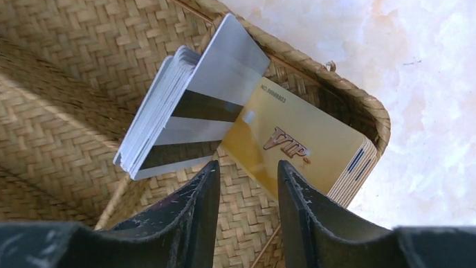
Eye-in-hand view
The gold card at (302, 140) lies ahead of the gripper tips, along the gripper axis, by 1.9 cm.
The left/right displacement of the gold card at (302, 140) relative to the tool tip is 2.9 cm to the right.
